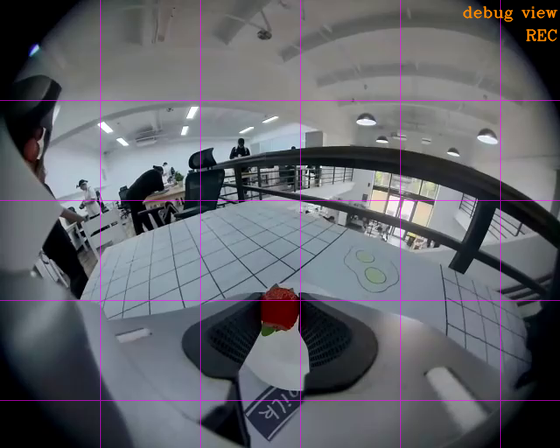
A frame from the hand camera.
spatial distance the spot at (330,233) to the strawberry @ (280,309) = 0.33 m
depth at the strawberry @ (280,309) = 0.09 m
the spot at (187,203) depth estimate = 1.15 m
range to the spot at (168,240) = 0.37 m
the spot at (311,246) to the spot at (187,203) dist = 1.34 m
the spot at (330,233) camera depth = 0.38 m
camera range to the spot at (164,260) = 0.28 m
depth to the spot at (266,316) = 0.09 m
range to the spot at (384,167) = 0.34 m
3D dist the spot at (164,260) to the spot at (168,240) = 0.12 m
